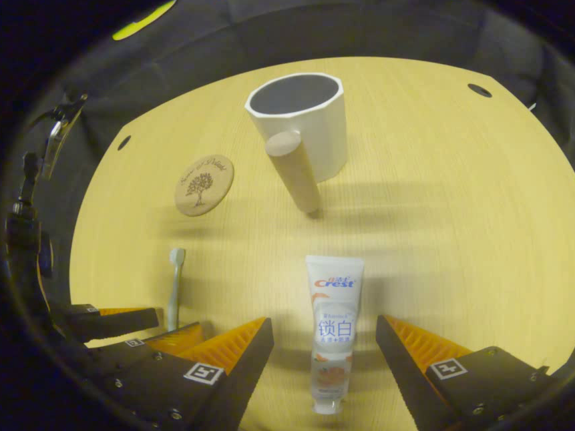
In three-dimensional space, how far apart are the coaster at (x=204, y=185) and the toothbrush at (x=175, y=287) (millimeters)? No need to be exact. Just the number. 140
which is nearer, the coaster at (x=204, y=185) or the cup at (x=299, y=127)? cup
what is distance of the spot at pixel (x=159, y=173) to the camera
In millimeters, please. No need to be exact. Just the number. 297
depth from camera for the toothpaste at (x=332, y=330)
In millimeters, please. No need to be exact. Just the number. 126
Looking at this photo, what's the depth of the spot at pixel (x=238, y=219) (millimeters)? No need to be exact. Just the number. 218
